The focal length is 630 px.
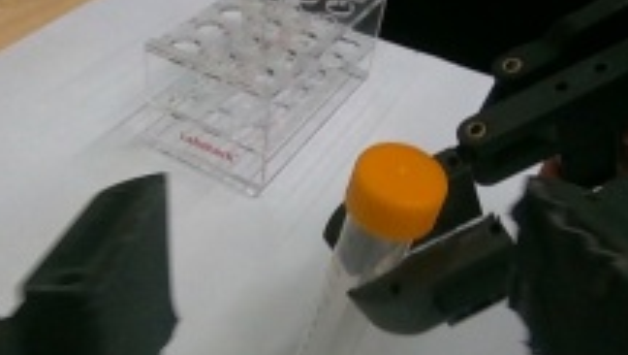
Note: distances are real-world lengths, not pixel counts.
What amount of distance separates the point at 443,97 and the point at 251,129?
0.17m

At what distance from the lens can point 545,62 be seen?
170 millimetres

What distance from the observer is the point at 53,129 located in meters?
0.39

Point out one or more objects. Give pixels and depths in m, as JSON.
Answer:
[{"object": "tube", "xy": [391, 193], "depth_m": 0.132}]

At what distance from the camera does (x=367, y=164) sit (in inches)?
5.40

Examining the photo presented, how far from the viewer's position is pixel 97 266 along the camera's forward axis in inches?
3.07

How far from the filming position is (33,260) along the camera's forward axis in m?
0.31

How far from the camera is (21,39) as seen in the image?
0.46 meters

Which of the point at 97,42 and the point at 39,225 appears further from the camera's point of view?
the point at 97,42

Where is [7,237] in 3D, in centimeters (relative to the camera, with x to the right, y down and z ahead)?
(-16.1, 3.1, 32.2)

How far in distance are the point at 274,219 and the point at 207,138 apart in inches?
2.51

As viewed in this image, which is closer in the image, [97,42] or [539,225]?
[539,225]

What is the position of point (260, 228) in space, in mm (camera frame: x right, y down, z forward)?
(-30, 28, 350)

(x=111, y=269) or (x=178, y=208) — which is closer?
(x=111, y=269)

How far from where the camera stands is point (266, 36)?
14.74 inches

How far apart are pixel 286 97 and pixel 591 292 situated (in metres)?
0.32

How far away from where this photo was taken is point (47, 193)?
348mm

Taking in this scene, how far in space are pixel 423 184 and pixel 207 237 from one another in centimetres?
22.1
